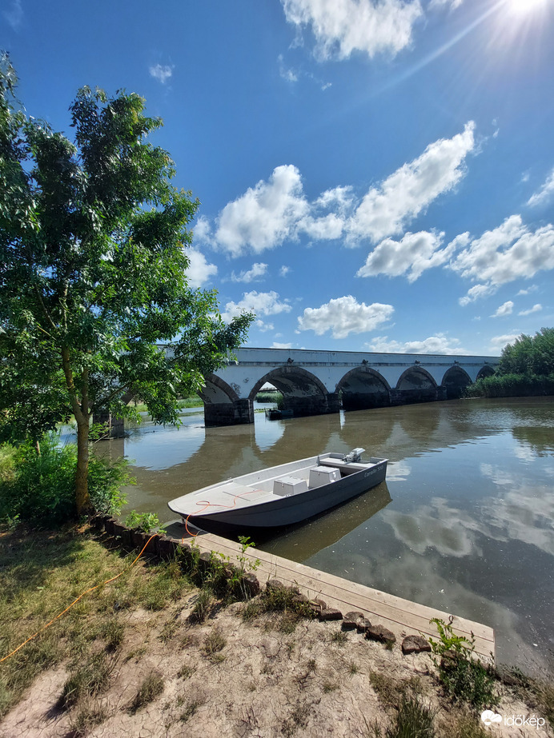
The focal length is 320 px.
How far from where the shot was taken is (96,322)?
3742mm

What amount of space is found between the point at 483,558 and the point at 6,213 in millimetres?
7504

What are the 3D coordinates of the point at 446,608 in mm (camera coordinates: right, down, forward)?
(2038, 2890, 3908)

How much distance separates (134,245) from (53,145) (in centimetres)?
142

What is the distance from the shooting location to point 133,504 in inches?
326

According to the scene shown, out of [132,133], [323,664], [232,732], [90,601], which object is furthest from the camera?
[132,133]

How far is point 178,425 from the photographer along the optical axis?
5168 millimetres

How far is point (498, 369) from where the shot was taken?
45.2 meters

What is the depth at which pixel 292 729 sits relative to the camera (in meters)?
1.90

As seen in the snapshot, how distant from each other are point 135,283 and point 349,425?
20043mm

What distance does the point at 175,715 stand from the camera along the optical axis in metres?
2.01

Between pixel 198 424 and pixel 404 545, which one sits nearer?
pixel 404 545

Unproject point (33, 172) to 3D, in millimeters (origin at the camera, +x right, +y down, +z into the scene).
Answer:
(-3111, -2513, 4145)

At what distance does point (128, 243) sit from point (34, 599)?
4.16m

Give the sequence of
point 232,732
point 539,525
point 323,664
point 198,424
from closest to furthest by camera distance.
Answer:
point 232,732
point 323,664
point 539,525
point 198,424

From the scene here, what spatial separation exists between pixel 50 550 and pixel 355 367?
1185 inches

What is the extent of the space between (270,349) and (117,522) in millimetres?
21168

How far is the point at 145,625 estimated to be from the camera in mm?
2801

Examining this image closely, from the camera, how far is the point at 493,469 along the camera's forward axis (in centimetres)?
970

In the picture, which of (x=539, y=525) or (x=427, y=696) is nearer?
(x=427, y=696)

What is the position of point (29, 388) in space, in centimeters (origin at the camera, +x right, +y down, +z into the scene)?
(-335, 26, 439)

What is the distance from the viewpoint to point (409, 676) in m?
2.26

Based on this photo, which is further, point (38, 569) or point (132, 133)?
point (132, 133)
